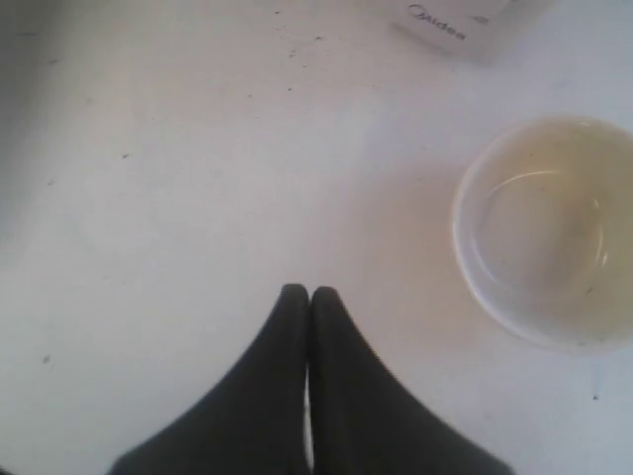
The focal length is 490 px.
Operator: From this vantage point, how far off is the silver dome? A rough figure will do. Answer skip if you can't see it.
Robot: skip
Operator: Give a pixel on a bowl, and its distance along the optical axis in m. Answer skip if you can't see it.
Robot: <549, 233>, 0.30 m
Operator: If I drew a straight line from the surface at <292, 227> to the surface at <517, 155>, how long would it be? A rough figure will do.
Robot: ~0.14 m.
